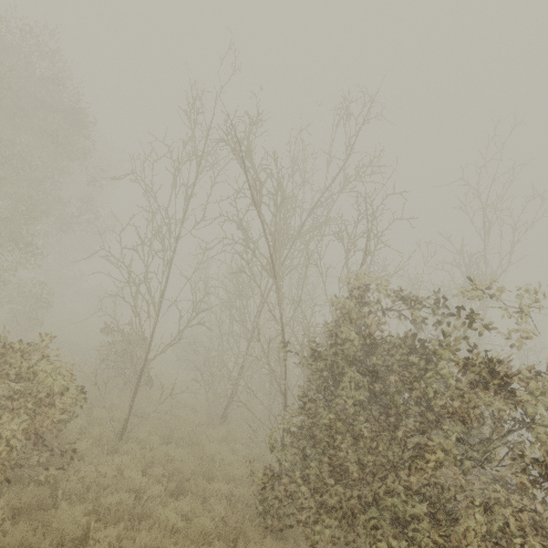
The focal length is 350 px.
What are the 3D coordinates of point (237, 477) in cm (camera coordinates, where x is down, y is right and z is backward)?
(571, -104, -981)

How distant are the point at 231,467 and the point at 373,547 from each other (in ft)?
18.6

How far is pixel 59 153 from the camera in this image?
16.0 m

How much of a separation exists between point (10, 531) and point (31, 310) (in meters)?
14.7

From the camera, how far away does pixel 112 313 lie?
34.3 metres

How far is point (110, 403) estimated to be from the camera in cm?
1232

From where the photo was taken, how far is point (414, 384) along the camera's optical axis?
20.9 ft

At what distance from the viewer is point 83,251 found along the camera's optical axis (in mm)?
31811

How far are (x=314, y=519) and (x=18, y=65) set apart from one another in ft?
75.9

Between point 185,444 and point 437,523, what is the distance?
7.84m

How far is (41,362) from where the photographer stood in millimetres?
7004

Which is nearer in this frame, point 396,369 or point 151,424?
point 396,369

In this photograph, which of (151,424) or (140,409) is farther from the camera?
(140,409)

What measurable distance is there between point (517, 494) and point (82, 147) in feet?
63.4

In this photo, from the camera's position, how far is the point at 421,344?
722 centimetres

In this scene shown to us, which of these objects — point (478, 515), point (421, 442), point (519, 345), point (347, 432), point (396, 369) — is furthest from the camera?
point (347, 432)

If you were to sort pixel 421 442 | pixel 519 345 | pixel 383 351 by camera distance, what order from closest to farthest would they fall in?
pixel 519 345, pixel 421 442, pixel 383 351

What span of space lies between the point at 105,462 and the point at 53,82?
16.9m

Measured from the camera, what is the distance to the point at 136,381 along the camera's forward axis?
33.7 ft

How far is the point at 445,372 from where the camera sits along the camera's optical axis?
5584 millimetres

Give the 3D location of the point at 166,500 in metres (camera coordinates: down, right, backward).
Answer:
(5.22, -2.47, -7.97)

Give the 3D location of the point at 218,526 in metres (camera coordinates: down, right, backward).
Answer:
(5.48, -1.21, -7.58)

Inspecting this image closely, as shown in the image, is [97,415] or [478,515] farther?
[97,415]
